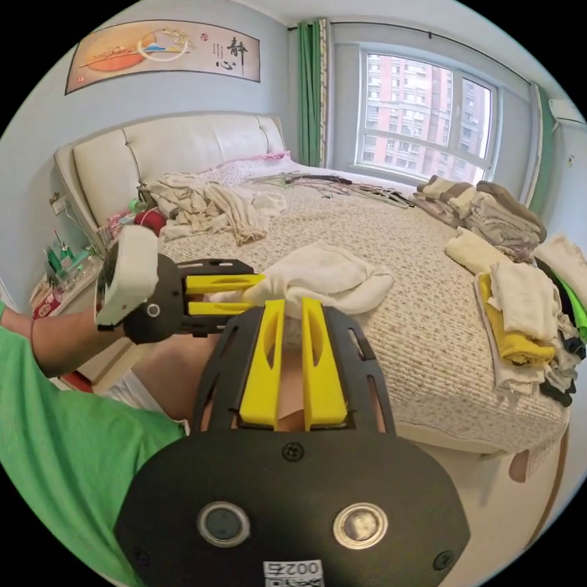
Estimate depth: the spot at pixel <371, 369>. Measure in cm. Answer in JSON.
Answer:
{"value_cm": 7.2}
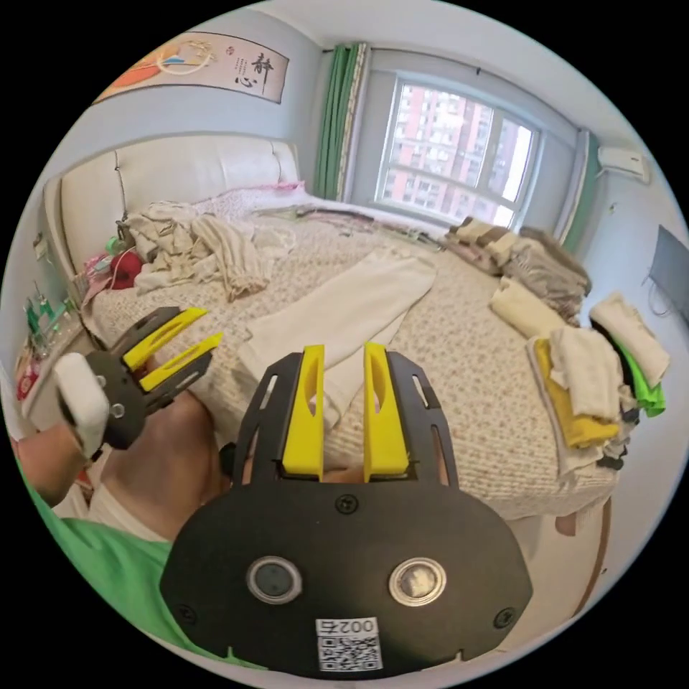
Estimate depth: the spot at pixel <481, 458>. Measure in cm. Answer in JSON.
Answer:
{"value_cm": 23.6}
